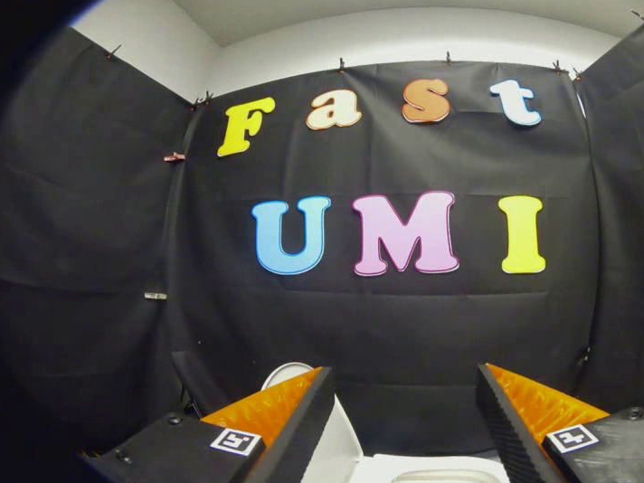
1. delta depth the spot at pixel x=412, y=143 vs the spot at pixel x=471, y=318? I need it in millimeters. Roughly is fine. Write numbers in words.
One hundred ninety millimetres
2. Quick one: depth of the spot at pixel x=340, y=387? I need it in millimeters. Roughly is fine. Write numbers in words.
Eight hundred eighty-nine millimetres
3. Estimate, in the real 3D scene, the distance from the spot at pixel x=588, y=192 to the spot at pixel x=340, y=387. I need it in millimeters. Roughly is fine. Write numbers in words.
One thousand one hundred seventy-six millimetres
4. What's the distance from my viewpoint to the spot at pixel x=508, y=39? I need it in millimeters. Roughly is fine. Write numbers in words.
Nine hundred forty-six millimetres
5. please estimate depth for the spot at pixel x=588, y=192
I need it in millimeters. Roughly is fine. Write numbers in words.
Seven hundred four millimetres
